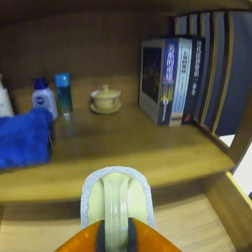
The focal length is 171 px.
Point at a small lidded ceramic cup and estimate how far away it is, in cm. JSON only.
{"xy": [106, 98], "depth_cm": 42.4}
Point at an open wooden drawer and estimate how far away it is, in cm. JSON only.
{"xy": [28, 236], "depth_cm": 26.5}
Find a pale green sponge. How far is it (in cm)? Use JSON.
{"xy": [117, 202], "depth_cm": 13.8}
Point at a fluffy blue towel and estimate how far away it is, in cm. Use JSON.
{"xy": [12, 140], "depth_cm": 26.7}
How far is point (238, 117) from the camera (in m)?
0.997
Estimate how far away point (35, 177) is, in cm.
26.9
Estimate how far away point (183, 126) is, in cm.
41.5
